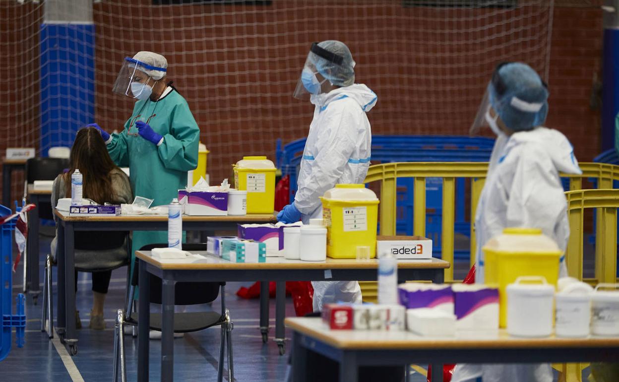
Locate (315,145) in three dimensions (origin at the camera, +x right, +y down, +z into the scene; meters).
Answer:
(0.03, -0.22, 8.90)

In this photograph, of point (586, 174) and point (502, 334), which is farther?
point (586, 174)

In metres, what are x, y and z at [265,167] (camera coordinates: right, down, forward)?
(-0.24, -0.13, 10.22)

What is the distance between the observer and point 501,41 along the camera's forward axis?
21854mm

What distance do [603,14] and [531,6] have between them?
33.0 inches

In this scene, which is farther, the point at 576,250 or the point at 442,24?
the point at 442,24

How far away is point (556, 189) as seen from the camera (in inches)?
224

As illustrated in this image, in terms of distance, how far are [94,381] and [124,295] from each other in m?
4.98

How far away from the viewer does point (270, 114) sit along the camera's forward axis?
21669 millimetres

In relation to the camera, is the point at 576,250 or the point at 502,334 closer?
the point at 502,334

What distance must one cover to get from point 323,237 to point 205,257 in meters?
0.54

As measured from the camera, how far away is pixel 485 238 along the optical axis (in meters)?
5.98

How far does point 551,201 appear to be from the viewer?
5680 millimetres

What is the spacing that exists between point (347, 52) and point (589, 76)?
44.3ft

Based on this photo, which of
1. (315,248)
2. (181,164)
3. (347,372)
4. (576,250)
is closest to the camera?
(347,372)

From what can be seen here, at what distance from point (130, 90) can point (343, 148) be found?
276 centimetres

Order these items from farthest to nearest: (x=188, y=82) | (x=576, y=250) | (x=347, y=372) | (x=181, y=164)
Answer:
1. (x=188, y=82)
2. (x=181, y=164)
3. (x=576, y=250)
4. (x=347, y=372)

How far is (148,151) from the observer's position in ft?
36.6

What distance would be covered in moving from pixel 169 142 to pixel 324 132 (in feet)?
7.90

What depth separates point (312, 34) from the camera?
2147 cm

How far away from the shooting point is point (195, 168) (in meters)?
11.3

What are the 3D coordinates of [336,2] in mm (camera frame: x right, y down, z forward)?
(308, -2182, 21483)

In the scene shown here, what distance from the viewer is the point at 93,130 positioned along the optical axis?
36.3ft
